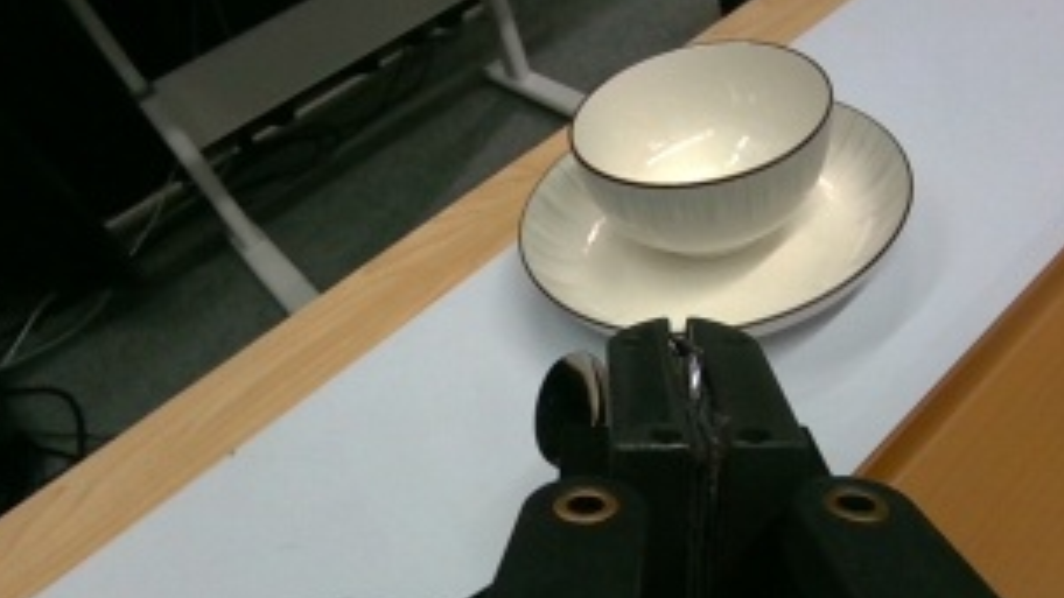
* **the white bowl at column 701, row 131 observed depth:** 37 centimetres
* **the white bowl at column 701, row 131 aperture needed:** 11 centimetres
